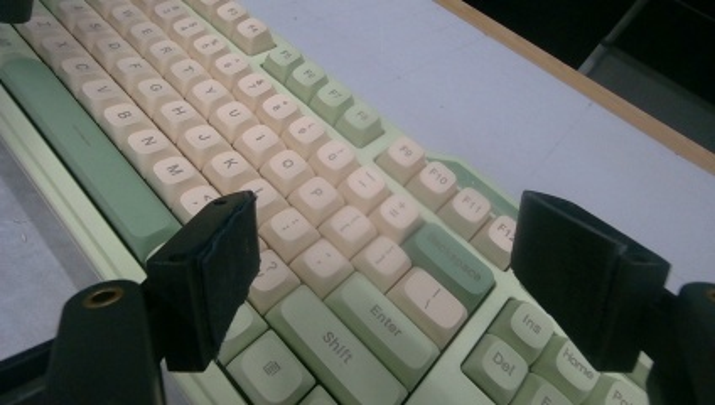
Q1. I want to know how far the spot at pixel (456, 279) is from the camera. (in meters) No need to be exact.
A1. 0.14m

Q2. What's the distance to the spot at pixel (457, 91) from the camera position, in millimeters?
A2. 288mm

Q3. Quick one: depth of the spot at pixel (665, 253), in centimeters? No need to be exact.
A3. 23cm

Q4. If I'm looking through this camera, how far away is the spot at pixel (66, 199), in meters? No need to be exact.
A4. 0.14m

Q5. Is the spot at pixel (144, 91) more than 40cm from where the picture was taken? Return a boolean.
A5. False

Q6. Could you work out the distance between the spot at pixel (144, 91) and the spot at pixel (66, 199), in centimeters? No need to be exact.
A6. 6cm

